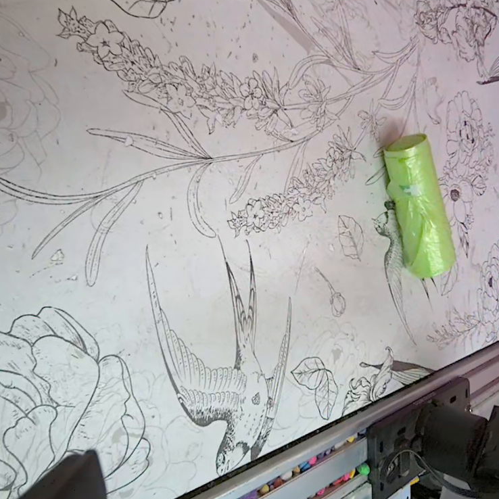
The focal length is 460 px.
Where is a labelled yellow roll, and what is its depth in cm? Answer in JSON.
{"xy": [409, 158], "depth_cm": 43.3}
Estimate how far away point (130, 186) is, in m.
0.279
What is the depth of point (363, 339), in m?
0.443
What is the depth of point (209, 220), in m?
0.319
